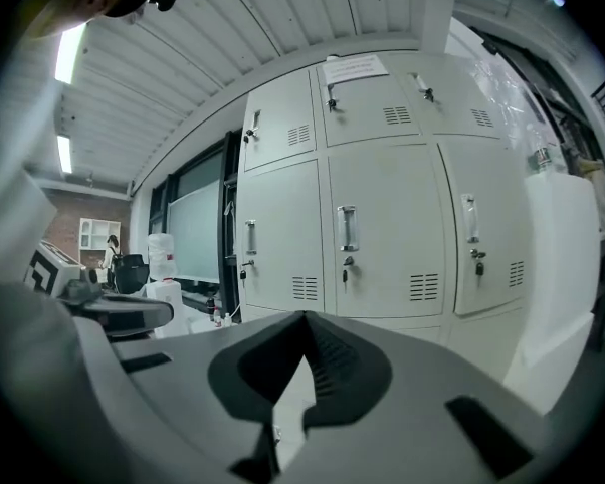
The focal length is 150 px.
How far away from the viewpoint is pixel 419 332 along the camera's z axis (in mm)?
280

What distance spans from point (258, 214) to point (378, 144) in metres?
0.390

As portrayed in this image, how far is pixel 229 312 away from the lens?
4.664ft

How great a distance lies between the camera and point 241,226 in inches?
18.79

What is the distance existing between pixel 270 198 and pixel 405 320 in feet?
1.593

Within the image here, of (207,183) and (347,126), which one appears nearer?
(347,126)

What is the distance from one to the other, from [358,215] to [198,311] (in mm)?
2216

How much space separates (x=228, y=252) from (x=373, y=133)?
1.564 metres

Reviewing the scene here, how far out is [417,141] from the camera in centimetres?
28.1

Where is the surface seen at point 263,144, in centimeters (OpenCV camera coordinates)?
(-13.3, -33.5, 45.4)

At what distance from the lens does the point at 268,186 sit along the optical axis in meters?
0.440

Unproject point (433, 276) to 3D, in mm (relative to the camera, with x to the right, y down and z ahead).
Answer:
(297, 81, 275)

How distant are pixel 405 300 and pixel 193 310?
2336 mm

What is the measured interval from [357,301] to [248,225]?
15.04 inches

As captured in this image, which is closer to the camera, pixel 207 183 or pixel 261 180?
pixel 261 180

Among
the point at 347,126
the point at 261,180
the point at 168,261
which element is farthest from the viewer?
the point at 168,261

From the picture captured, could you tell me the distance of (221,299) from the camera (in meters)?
1.452

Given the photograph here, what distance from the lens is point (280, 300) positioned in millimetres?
418

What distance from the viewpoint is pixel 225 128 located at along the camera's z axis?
1521 millimetres

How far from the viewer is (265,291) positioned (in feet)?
1.436

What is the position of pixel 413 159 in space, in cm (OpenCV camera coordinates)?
(26.9, -20.0, 28.9)

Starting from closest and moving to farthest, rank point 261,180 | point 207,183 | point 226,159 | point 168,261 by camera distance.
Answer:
point 261,180, point 168,261, point 226,159, point 207,183

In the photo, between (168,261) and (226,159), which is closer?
(168,261)
